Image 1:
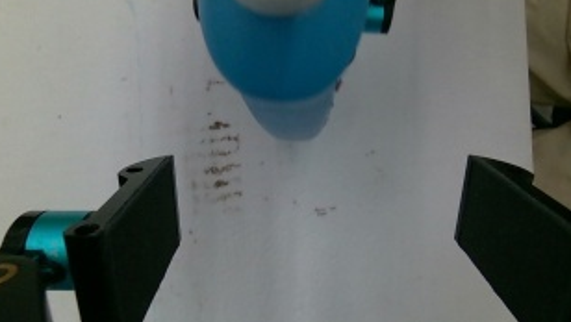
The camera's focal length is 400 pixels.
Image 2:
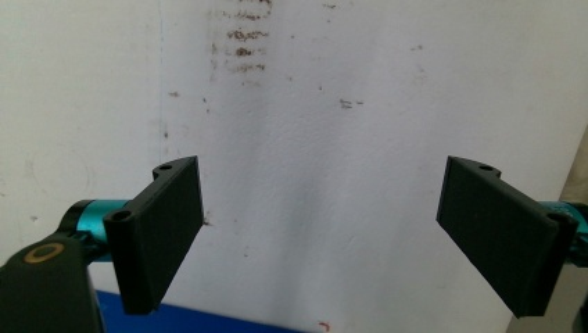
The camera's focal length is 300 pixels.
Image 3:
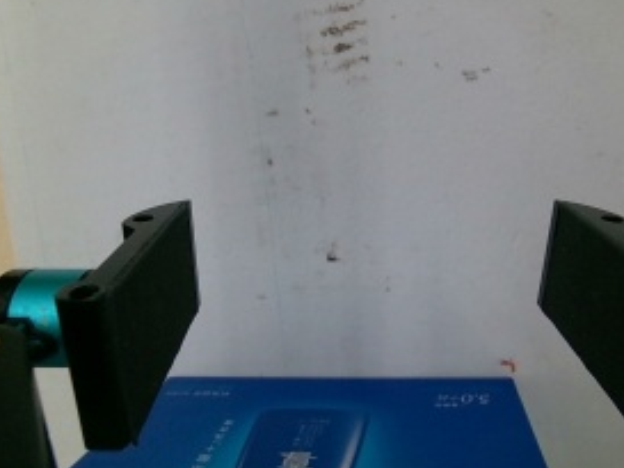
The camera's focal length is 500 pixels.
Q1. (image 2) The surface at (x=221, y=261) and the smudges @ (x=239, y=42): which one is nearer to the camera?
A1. smudges @ (x=239, y=42)

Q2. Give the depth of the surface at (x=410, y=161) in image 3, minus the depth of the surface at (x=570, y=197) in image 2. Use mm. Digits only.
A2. 95

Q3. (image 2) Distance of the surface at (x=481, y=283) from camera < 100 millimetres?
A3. nope

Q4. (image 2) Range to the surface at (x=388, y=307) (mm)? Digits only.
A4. 250

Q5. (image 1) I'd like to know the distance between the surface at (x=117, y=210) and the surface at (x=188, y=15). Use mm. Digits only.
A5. 278

